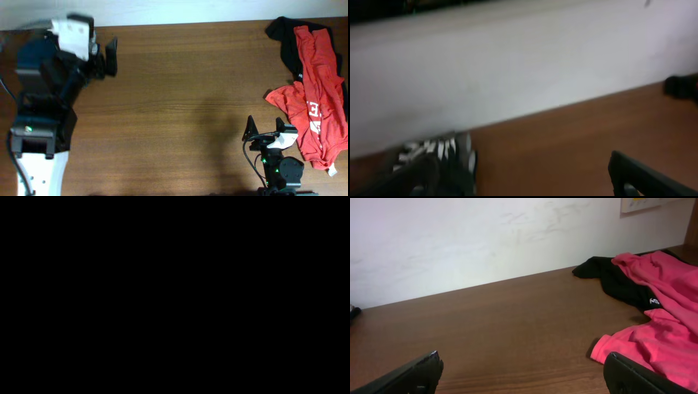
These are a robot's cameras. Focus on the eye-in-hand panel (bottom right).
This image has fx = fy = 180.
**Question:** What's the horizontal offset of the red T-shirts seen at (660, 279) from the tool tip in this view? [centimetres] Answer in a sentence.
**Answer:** For the fingers to line up with the red T-shirts seen at (660, 279), the hand should shift 29.9 centimetres right.

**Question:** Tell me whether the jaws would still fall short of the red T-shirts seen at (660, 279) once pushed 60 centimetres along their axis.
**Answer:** No

